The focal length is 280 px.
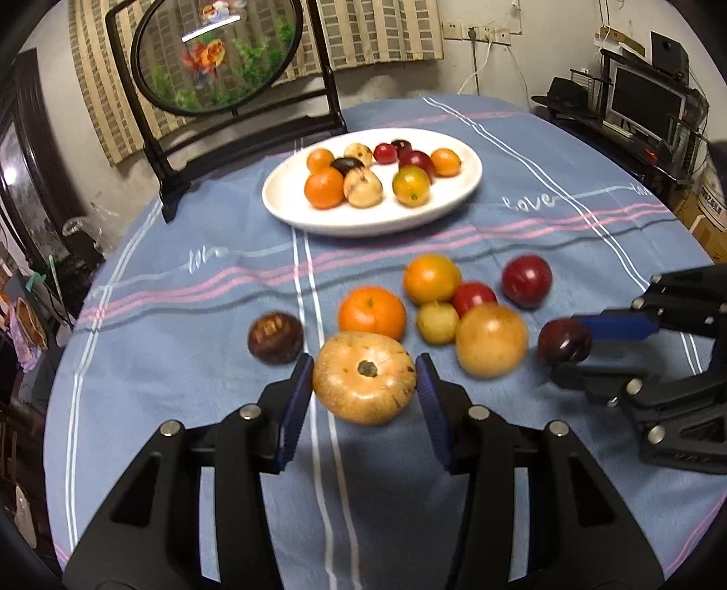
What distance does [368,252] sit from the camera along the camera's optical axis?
9.56 inches

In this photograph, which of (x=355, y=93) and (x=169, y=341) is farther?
(x=355, y=93)

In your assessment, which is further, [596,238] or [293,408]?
[596,238]

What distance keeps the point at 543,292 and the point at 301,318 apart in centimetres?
17.7

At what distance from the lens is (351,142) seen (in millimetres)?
377

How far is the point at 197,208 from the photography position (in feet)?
1.223

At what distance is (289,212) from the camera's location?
0.945ft

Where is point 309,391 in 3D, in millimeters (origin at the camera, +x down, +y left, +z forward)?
(43, 22, 109)

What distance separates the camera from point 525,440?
66 millimetres

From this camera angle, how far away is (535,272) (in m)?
0.164

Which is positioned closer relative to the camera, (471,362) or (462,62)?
(471,362)

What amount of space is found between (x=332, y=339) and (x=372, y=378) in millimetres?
26

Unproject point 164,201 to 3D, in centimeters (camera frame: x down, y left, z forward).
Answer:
(-14.9, 34.6, 37.8)

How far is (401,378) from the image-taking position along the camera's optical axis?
11.1 centimetres

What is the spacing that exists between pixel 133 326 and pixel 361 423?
0.275 meters

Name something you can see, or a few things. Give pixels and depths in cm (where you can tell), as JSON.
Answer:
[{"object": "plate", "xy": [291, 209]}, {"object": "cloth", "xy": [181, 363], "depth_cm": 19.1}, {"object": "tan fruit", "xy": [363, 377], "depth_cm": 11.0}, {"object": "framed round panel", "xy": [213, 50]}, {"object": "monitor", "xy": [645, 107]}]

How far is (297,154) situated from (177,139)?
0.952 metres

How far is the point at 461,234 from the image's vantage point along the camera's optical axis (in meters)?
0.239
